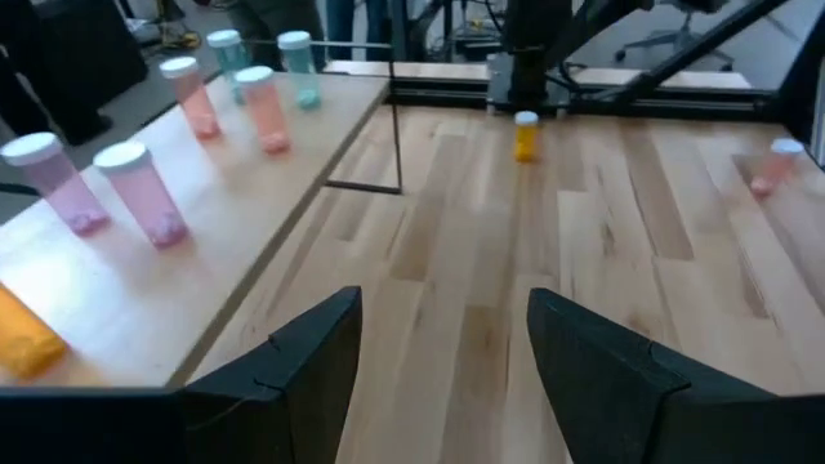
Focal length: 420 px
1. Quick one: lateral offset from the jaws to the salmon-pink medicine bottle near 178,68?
0.196 metres to the left
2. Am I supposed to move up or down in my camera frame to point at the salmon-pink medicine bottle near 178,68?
Up
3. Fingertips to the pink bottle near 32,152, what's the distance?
Approx. 0.271 metres
